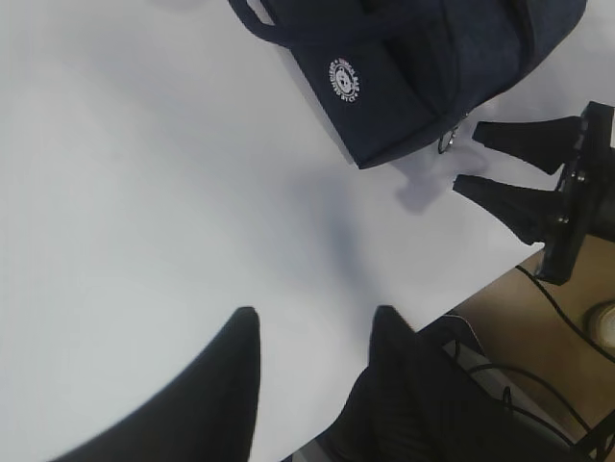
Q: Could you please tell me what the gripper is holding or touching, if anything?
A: The gripper does not appear to be holding anything.
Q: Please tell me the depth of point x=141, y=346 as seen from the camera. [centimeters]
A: It's about 39.1 cm away.
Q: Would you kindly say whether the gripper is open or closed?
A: The gripper is open.
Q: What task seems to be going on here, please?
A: Possibly handling a dark fabric item
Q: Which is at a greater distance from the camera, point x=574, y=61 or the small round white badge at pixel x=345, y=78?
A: I'd go with point x=574, y=61.
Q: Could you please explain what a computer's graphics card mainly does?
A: A graphics card mainly processes and renders images for display on a screen.
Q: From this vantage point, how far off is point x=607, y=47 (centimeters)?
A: That's 51.2 cm.
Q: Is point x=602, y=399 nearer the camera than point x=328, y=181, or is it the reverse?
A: Looks like point x=328, y=181.
